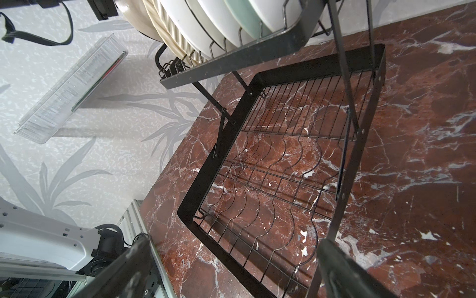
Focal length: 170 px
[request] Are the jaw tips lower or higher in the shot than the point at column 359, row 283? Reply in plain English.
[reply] In the shot, the jaw tips appear higher than the point at column 359, row 283.
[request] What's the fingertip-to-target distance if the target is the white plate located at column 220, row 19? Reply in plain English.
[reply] I'd put it at 16.1 centimetres.
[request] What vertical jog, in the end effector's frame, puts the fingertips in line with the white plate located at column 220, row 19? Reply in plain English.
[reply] It's 11.7 centimetres up in the gripper's frame.
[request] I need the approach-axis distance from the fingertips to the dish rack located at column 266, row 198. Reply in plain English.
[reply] 20.5 centimetres in the pointing direction.
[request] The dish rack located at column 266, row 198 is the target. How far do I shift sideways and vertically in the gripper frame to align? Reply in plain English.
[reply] Move the gripper 6.9 centimetres right and 14.8 centimetres down.
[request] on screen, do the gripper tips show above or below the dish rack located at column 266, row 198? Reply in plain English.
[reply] The gripper tips appear below the dish rack located at column 266, row 198 in the image.
